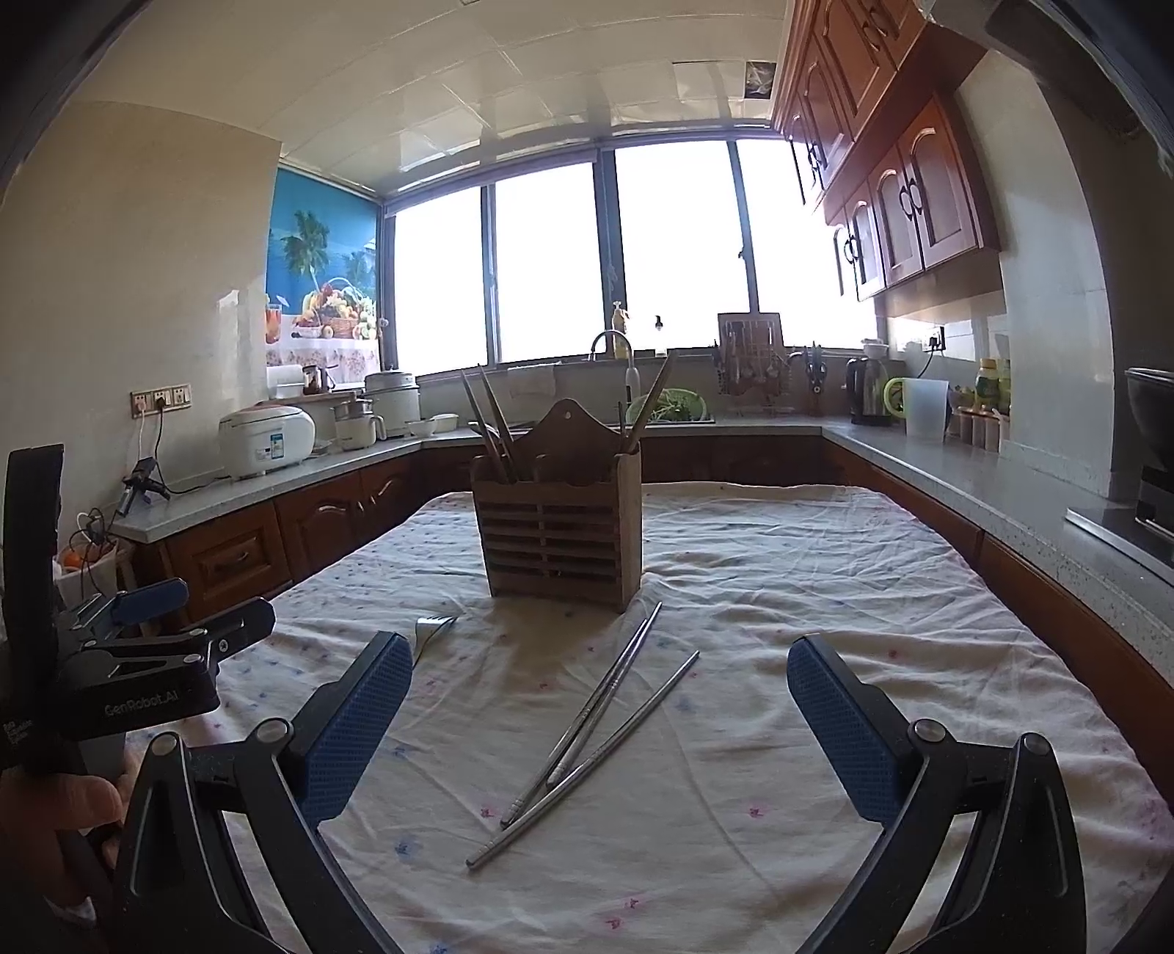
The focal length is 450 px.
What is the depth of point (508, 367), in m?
2.201
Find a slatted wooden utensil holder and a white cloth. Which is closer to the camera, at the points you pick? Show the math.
Slatted wooden utensil holder: pixel (556, 538), depth ≈ 39.8 cm
White cloth: pixel (719, 833), depth ≈ 16.3 cm
Comparison: 16.3 < 39.8
Answer: white cloth
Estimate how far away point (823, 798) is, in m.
0.169
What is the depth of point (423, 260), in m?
2.191
